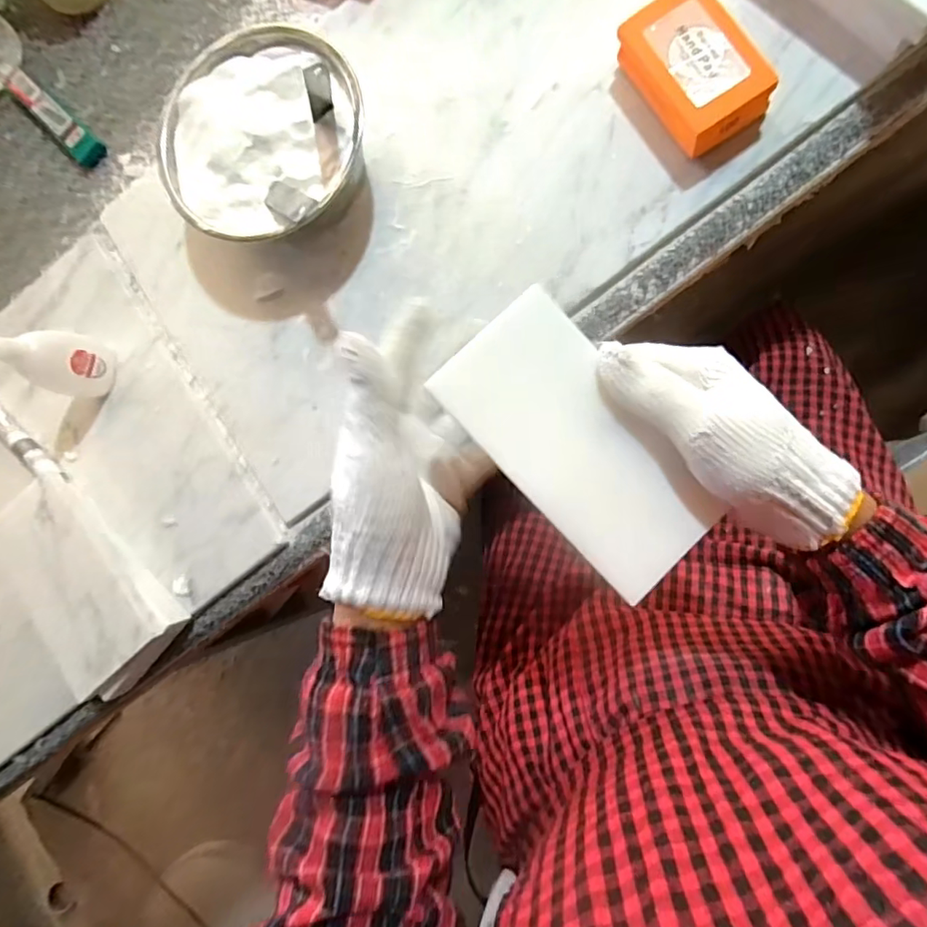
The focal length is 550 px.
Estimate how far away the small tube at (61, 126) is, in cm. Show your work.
Opposite edges: (8, 75), (100, 163)
Actual size ≈ 10.7 cm
Size in the image = sqrt((100 - 8)^2 + (163 - 75)^2) = 127 px
Depth = focal length * actual size / size in the image = 550 * 10.7 / 127 = 46.3 cm
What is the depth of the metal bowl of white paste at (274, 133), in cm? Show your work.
Opposite edges: (261, 25), (261, 241)
Actual size ≈ 15.6 cm
Size in the image = 241 - 25 = 216 px
Depth = focal length * actual size / size in the image = 550 * 15.6 / 216 = 39.7 cm
